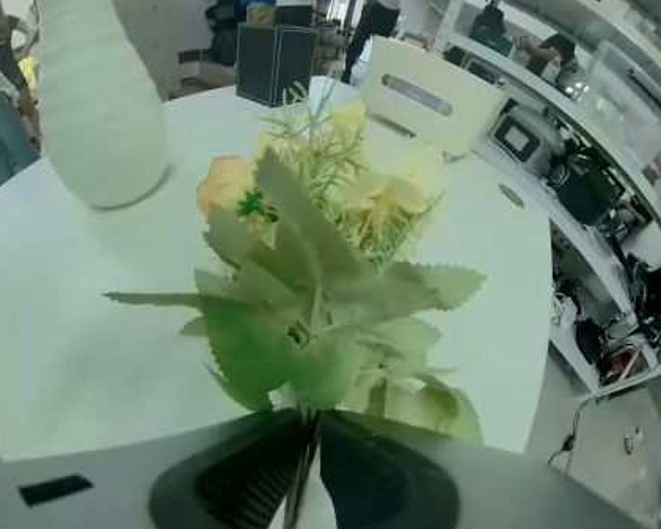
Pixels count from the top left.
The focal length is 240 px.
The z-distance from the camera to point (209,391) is 100 mm.
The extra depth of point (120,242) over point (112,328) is 35 mm.
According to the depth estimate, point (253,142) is 252 mm from the camera.
